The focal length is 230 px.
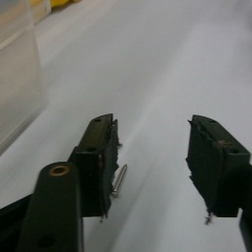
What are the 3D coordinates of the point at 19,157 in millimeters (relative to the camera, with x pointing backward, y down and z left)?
(-153, 21, 71)

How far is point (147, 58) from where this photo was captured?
0.728 ft

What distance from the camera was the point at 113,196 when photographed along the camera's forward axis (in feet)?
0.484

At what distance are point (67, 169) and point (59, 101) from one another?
11.9 cm

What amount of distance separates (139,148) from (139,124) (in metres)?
0.021

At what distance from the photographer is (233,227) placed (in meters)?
0.148

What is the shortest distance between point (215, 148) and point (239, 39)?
234mm

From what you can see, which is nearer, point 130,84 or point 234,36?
point 130,84

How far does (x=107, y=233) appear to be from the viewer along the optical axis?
13.6cm

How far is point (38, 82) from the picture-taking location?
7.43 inches

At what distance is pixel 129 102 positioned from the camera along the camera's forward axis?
0.190 metres

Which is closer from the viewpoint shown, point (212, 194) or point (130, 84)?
point (212, 194)

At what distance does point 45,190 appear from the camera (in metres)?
0.064

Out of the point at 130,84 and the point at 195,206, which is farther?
the point at 130,84

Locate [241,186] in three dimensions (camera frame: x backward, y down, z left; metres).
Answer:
(-0.074, 0.020, -0.038)

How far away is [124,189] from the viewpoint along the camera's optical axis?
15.1 cm

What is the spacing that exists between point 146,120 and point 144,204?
6.6 cm
